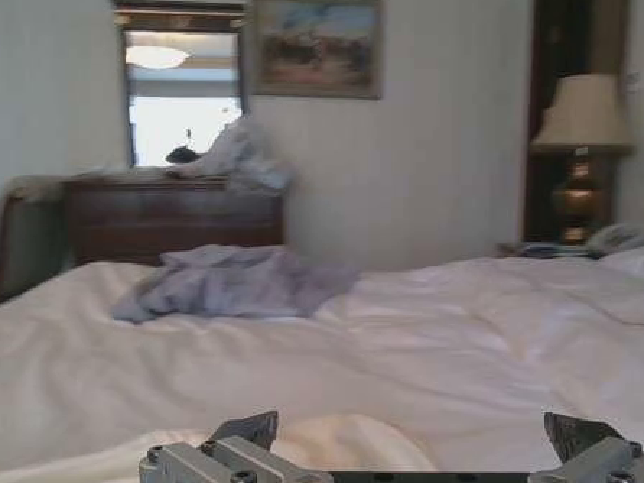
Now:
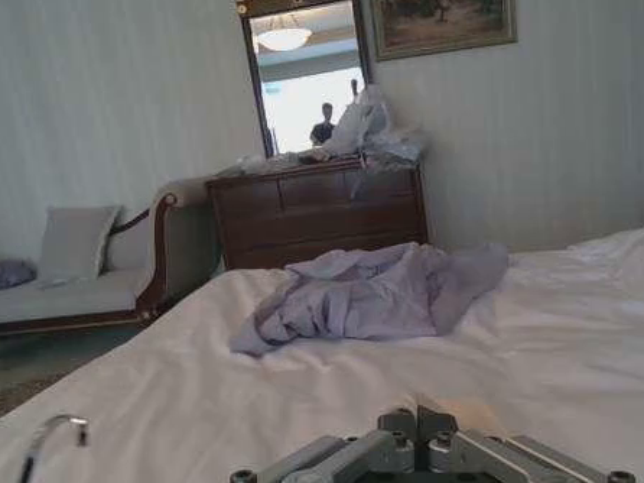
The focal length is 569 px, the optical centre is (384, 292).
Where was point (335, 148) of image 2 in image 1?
[205, 167]
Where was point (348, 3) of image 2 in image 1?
[230, 36]
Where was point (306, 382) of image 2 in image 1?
[188, 340]
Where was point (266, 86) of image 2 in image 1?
[133, 99]
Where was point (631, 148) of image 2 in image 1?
[468, 205]
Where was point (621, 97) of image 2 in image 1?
[463, 161]
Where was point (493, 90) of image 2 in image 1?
[355, 138]
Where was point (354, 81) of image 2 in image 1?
[225, 110]
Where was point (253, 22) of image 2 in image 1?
[129, 34]
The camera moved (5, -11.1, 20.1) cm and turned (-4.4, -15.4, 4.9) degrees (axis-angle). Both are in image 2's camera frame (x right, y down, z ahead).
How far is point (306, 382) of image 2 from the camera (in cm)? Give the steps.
Match in image 1: (188, 340)
Lens distortion: small
Without the rotation = (188, 340) rotated by (4.4, 15.4, -4.9) degrees = (351, 304)
Shift in y = 304 - 382 = -78 px
Pixels from centre = 304 - 292 = 12 px
Depth = (focal length * move down - pixels from centre * move ahead) / shift = (569 * (-11.1) - 12 * 20.1) / (-78) = (-6315.9 - 241.2) / (-78) = -6557.1 / (-78) = 84.1 cm
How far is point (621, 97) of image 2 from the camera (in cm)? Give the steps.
Match in image 1: (463, 161)
Lens distortion: small
Without the rotation = (463, 161) rotated by (4.4, 15.4, -4.9) degrees = (618, 88)
Shift in y = 88 - 97 = -9 px, too small to triangulate
Estimated depth ~ 304.7 cm
